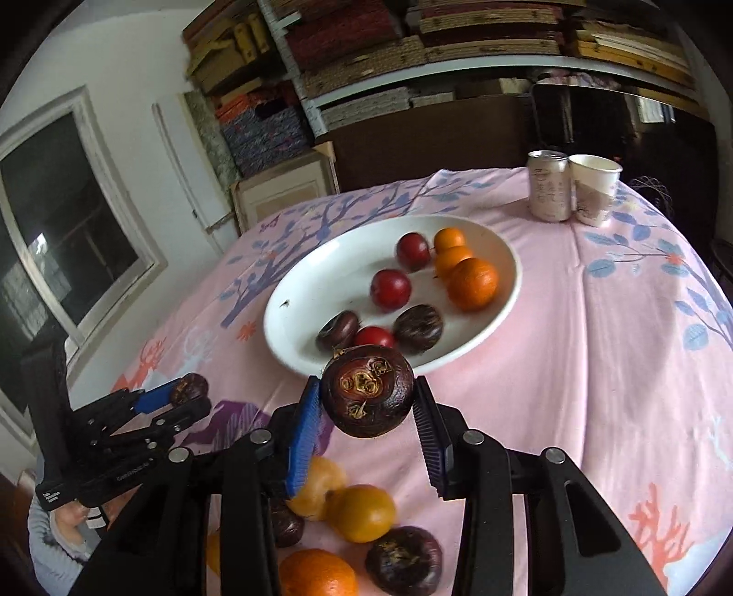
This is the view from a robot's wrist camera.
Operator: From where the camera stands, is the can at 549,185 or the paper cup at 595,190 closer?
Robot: the paper cup
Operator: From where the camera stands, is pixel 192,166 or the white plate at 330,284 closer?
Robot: the white plate at 330,284
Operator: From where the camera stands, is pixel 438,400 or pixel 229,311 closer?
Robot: pixel 438,400
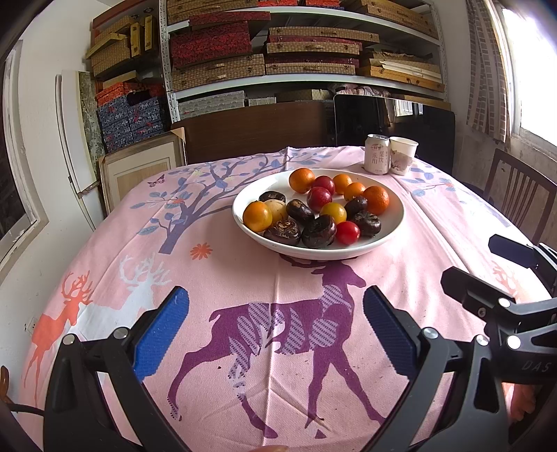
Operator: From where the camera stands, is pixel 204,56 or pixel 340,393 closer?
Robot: pixel 340,393
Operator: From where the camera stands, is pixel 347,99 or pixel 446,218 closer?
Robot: pixel 446,218
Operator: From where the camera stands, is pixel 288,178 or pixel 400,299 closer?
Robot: pixel 400,299
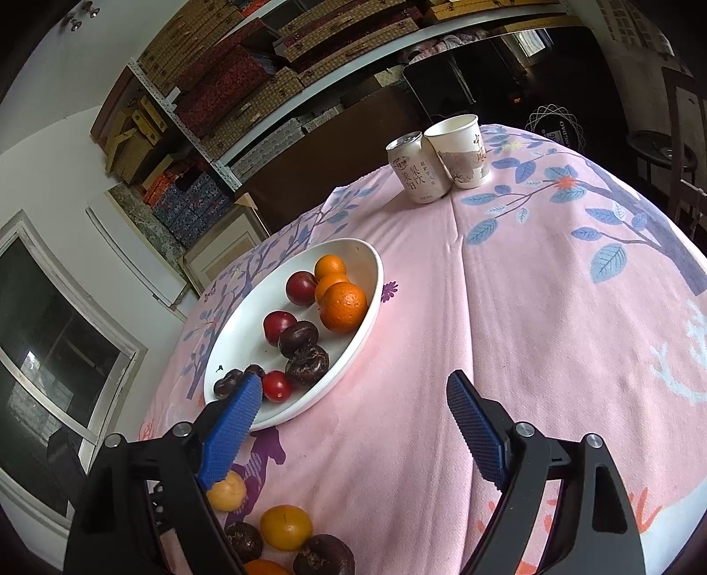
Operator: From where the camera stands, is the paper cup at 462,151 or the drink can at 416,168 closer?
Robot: the paper cup
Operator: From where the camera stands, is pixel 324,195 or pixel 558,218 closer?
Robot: pixel 558,218
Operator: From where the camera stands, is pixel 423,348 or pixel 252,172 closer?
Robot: pixel 423,348
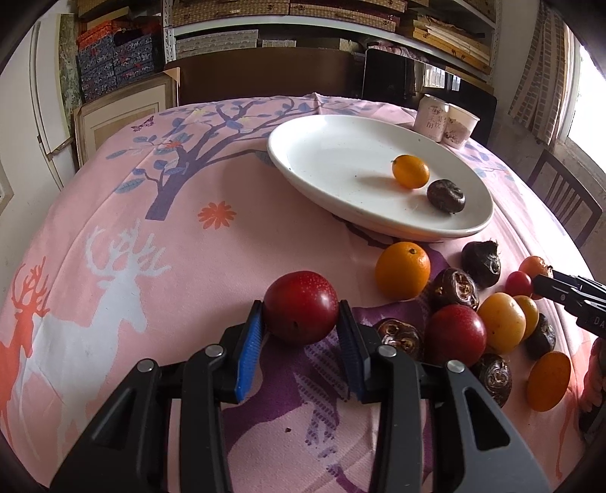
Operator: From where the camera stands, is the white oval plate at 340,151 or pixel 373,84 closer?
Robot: the white oval plate at 340,151
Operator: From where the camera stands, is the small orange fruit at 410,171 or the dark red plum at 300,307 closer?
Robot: the dark red plum
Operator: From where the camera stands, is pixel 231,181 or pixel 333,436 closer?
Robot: pixel 333,436
